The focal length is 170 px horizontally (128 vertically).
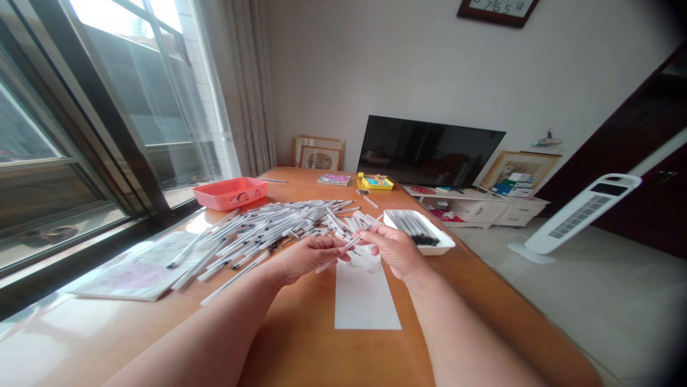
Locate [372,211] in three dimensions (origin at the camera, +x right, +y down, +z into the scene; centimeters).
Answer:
(10.5, 6.3, 64.8)

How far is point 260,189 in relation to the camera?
0.633m

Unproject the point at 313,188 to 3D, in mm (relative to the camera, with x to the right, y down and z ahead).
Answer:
(-160, -67, 853)

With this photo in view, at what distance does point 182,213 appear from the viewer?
914 millimetres

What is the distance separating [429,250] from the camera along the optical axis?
416 millimetres

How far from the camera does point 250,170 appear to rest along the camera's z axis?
1.190m

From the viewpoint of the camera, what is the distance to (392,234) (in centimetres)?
30.6

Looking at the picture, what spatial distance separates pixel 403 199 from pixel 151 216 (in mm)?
1227

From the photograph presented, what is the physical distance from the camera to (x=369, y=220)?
56.6 centimetres

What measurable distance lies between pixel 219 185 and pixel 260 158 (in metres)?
0.680

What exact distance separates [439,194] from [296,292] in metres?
1.946

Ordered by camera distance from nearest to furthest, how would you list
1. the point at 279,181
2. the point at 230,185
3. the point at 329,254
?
1. the point at 329,254
2. the point at 230,185
3. the point at 279,181

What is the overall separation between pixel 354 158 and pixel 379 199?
1031mm

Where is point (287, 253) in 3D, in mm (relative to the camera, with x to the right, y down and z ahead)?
(-91, 114, 270)

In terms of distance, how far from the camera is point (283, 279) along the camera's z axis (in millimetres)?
256

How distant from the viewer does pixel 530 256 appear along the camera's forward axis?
1.747 m

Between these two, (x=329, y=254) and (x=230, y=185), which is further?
(x=230, y=185)

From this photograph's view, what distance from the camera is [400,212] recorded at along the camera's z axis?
56.7cm

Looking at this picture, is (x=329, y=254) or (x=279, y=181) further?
(x=279, y=181)

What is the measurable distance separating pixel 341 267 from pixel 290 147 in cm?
174.9

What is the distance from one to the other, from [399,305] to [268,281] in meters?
0.230

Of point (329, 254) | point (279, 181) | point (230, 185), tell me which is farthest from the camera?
point (279, 181)
